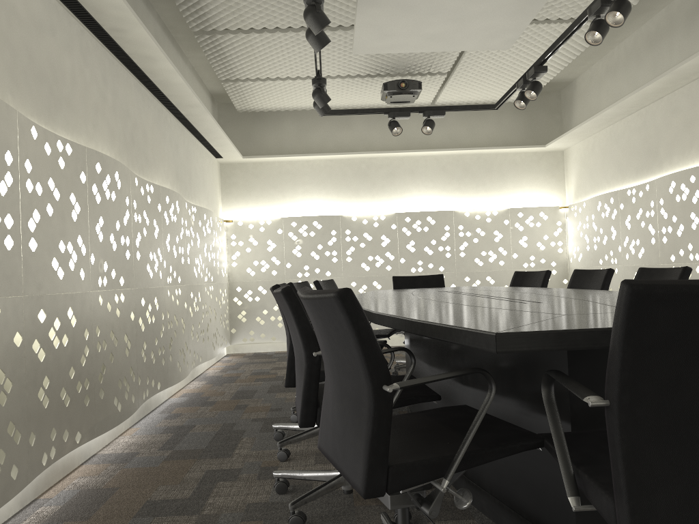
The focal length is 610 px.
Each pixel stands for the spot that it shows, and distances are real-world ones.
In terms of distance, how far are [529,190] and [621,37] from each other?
187 cm

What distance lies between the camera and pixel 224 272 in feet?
19.7

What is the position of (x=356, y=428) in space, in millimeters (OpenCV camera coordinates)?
(16, 370, 1341)

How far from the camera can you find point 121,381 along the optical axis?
3.02 meters

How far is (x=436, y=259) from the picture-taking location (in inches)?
250

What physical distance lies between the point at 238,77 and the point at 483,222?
2.90m

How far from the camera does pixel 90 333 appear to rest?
2.68m

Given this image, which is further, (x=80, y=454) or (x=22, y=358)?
(x=80, y=454)

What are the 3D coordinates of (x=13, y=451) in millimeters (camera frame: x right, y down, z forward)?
(-1105, 622, 1989)

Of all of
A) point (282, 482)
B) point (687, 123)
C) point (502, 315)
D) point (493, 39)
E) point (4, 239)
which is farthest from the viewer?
point (687, 123)

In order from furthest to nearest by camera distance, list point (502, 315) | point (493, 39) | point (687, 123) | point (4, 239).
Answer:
point (687, 123)
point (493, 39)
point (4, 239)
point (502, 315)

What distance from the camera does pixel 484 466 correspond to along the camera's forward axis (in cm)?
192

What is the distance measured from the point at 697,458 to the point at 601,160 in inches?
203

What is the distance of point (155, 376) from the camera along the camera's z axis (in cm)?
366

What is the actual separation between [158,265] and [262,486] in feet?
6.22

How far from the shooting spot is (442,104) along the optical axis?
21.4 feet

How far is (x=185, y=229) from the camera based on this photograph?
14.8 feet

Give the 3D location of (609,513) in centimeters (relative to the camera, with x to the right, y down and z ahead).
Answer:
(46, 44, 107)

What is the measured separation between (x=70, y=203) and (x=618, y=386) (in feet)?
7.44

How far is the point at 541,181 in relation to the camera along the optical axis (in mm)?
6541

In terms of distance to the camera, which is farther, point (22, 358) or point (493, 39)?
point (493, 39)

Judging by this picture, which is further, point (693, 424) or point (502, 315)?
point (502, 315)

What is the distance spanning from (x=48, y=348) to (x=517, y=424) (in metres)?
1.70
